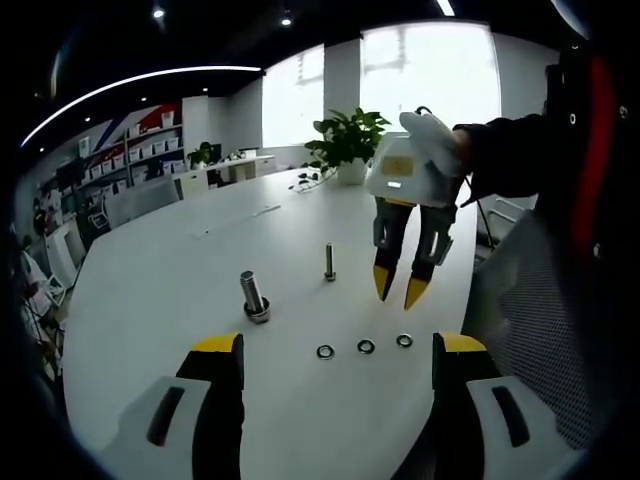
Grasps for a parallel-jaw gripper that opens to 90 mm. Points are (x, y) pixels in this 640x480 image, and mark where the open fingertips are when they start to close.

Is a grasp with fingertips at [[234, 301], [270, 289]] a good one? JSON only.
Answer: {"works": true}

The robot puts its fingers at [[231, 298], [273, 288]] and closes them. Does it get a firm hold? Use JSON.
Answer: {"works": true}

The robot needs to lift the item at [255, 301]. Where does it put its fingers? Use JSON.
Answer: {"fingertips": [[237, 300], [268, 291]]}

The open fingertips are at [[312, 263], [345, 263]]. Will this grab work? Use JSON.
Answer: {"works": true}

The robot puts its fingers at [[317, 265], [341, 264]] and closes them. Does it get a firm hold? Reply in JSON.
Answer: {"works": true}

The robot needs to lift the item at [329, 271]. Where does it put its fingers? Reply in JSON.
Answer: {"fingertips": [[318, 264], [339, 265]]}

